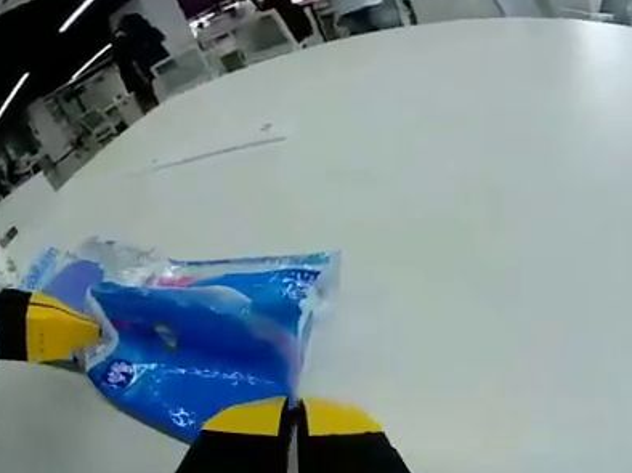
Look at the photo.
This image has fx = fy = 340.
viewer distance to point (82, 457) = 124 millimeters
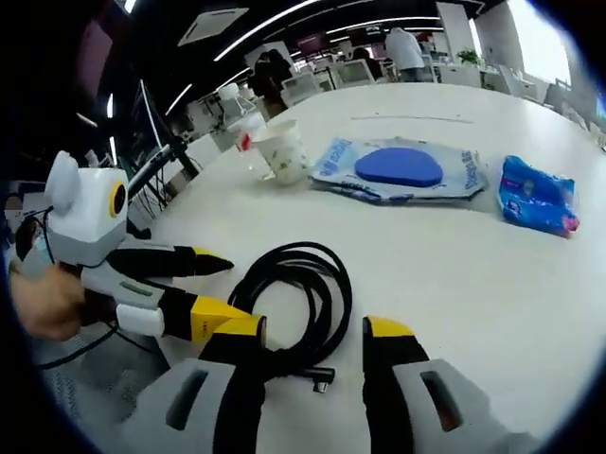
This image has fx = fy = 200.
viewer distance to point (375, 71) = 1802 millimeters
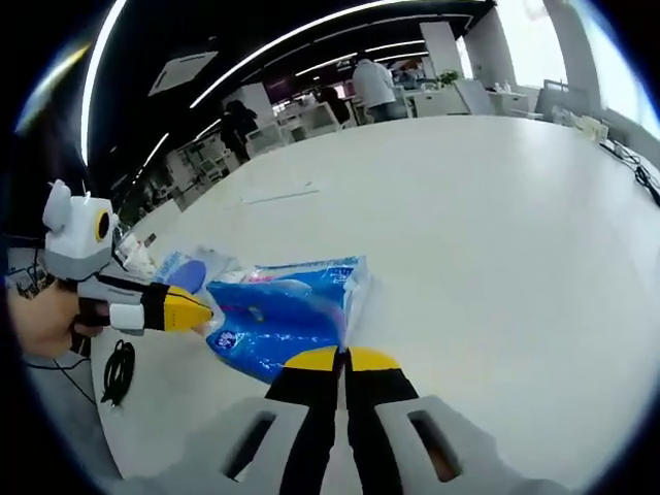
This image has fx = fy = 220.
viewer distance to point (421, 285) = 160 millimeters
